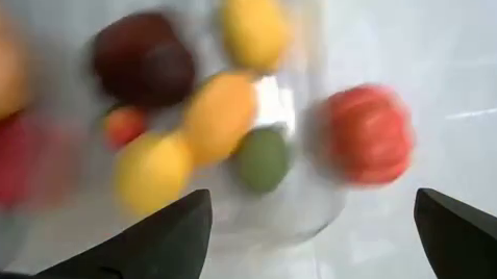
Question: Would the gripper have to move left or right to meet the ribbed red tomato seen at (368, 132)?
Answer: right

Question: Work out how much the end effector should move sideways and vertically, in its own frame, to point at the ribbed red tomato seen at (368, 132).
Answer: right: 2.2 inches and down: 1.0 inches

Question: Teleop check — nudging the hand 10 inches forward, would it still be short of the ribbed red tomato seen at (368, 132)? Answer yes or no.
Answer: no

